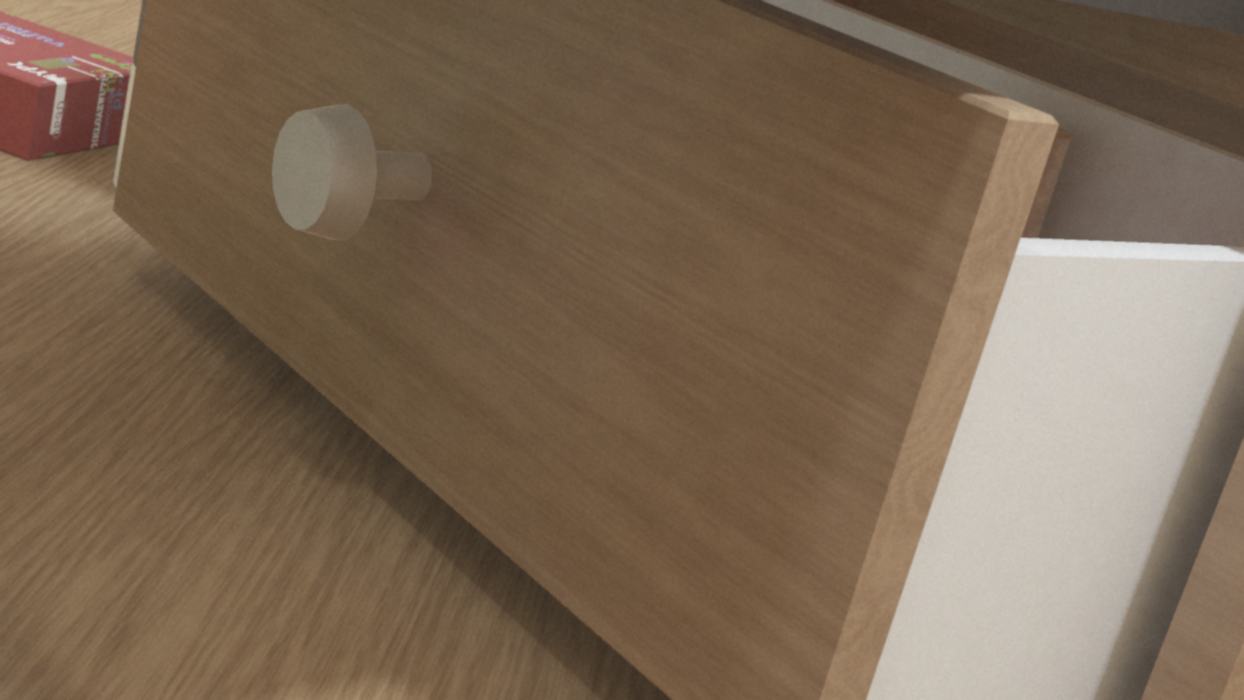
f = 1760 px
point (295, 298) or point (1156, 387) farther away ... point (295, 298)
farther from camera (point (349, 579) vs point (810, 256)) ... point (349, 579)
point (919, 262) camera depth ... 26.6 cm
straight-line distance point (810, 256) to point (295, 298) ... 16.6 cm
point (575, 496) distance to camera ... 33.2 cm
